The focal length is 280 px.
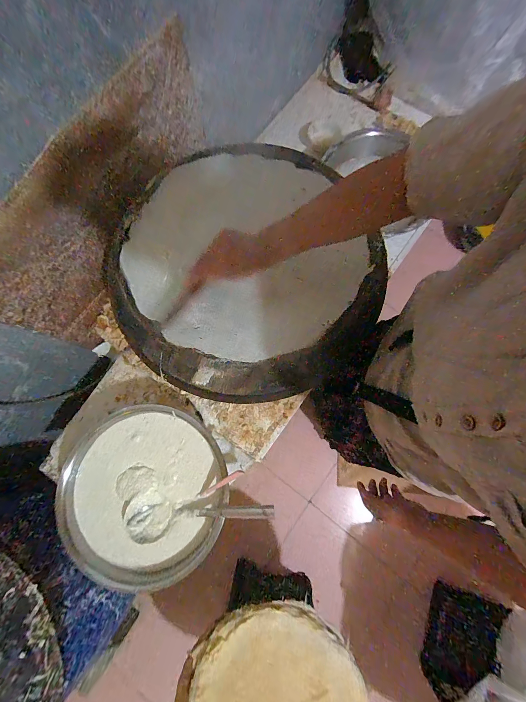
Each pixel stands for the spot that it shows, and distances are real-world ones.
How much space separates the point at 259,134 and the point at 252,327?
0.87 m

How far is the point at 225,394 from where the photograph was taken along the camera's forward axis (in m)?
0.52

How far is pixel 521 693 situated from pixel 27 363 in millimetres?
1474

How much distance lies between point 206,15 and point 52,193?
52.8 centimetres

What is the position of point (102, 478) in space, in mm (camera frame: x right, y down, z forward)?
(-381, 301, 666)

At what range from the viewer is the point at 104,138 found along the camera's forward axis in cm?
54.8

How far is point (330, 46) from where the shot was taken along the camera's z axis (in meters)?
0.88

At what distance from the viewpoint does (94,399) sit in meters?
0.80

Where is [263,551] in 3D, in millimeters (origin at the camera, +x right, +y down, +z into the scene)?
(1, 883, 1238)

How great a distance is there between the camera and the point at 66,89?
45.7cm

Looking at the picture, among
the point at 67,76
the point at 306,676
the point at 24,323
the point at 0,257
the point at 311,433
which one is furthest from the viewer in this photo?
the point at 311,433

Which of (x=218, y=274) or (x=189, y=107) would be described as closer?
(x=218, y=274)

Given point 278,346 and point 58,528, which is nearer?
point 278,346

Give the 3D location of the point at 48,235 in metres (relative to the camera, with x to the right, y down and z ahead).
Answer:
(-0.434, -0.234, 0.567)

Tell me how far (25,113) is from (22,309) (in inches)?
14.68

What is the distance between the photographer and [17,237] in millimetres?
520

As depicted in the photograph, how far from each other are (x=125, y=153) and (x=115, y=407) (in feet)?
2.04

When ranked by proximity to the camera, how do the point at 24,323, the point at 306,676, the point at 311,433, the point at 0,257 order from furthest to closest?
the point at 311,433, the point at 306,676, the point at 24,323, the point at 0,257

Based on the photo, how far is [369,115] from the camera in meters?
0.94

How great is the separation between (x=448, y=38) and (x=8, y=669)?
181.4cm

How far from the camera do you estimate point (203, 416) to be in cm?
78.4

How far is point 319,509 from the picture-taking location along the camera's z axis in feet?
4.11

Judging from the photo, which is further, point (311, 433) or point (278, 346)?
point (311, 433)
